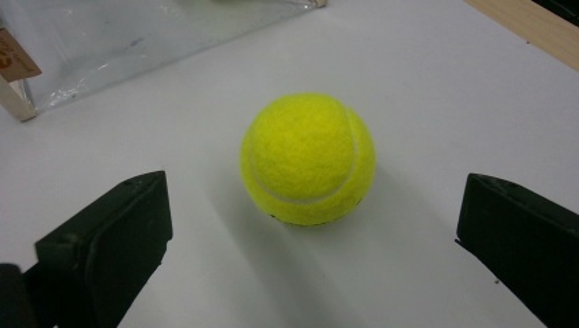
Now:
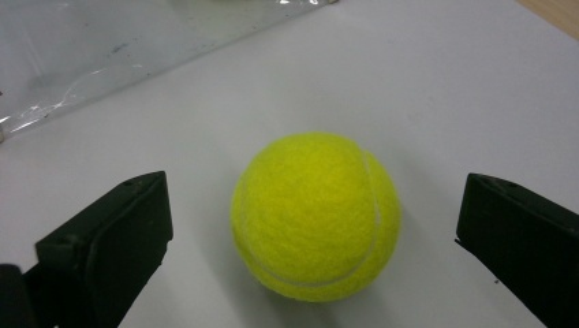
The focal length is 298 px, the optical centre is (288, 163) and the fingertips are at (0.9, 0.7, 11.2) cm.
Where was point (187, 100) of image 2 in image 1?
[196, 84]
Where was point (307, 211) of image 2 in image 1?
[302, 139]
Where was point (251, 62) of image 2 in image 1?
[251, 54]
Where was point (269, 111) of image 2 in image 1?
[267, 93]
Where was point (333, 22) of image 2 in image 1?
[322, 23]
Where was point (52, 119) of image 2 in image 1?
[79, 99]
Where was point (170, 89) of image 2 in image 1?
[181, 75]
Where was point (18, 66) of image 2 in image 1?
[47, 55]
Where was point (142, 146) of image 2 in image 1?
[158, 121]
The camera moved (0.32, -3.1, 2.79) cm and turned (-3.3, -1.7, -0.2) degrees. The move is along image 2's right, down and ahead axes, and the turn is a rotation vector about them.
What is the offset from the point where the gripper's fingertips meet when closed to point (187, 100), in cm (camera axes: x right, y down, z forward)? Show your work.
Match in image 1: (196, 84)
Lens distortion: small
Corrected for the turn = (196, 84) rotated by (3.3, 1.7, 0.2) degrees = (204, 66)
Parallax in y = 66 - 100 = -34 px
Pixels from centre = 66 - 163 = -97 px
Depth = (focal length × move down - pixels from centre × move ahead) / parallax = (298 × (-3.1) - (-97) × 2.79) / (-34) = (-923.8 - (-270.63)) / (-34) = -653.17 / (-34) = 19.2 cm
Right of the camera = (x - centre x) × depth / focal length = (187 - 288) × 19.2 / 298 = -6.5 cm
Down from the camera = (y - centre y) × depth / focal length = (100 - 163) × 19.2 / 298 = -4.1 cm
Offset = (right, down, depth) - fingertips = (-6.5, -4.1, 19.2) - (0.9, 0.7, 11.2) = (-7.4, -4.8, 8.0) cm
Between the fingers? no
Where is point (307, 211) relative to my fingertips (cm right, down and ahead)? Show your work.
Match in image 1: (302, 139)
Lens distortion: small
Corrected for the turn = (302, 139) rotated by (3.3, 1.7, 0.2) degrees = (311, 122)
Parallax in y = 122 - 211 = -89 px
Pixels from centre = 122 - 163 = -41 px
Depth = (focal length × move down - pixels from centre × move ahead) / parallax = (298 × (-3.1) - (-41) × 2.79) / (-89) = (-923.8 - (-114.39)) / (-89) = -809.41 / (-89) = 9.1 cm
Right of the camera = (x - centre x) × depth / focal length = (307 - 288) × 9.1 / 298 = 0.6 cm
Down from the camera = (y - centre y) × depth / focal length = (211 - 163) × 9.1 / 298 = 1.5 cm
Offset = (right, down, depth) - fingertips = (0.6, 1.5, 9.1) - (0.9, 0.7, 11.2) = (-0.3, 0.8, -2.1) cm
Between the fingers? yes
